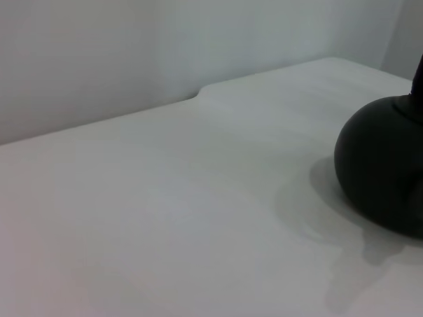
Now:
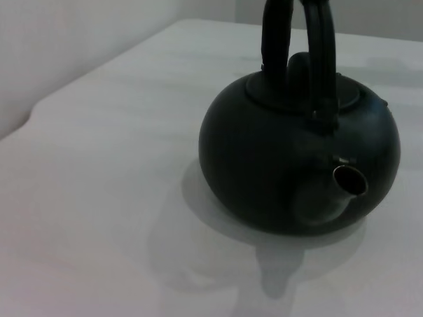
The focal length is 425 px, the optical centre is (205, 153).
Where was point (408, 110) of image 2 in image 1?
out of view
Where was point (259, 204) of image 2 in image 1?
[380, 193]
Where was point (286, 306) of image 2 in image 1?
[381, 274]
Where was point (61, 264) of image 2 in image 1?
[212, 191]
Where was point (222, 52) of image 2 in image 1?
[365, 90]
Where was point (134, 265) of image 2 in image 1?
[264, 209]
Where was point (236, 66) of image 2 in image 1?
hidden
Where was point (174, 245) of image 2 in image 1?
[297, 207]
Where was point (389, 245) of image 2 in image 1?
out of view
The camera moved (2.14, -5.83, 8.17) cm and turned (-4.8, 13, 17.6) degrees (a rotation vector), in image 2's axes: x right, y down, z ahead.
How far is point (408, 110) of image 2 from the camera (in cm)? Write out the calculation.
Match in image 1: out of view, so can't triangulate
Depth by eye ~ 44.5 cm
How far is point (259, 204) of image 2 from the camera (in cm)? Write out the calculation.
Match in image 1: (380, 193)
Lens distortion: small
Without the rotation = (380, 193) rotated by (4.8, -13, -17.6) degrees = (275, 119)
Parallax in y = 119 - 204 = -85 px
Pixels from centre = 119 - 153 = -34 px
Depth = (focal length * move down - pixels from centre * move ahead) / parallax = (425 * (-5.83) - (-34) * 8.17) / (-85) = (-2477.75 - (-277.78)) / (-85) = -2199.97 / (-85) = 25.9 cm
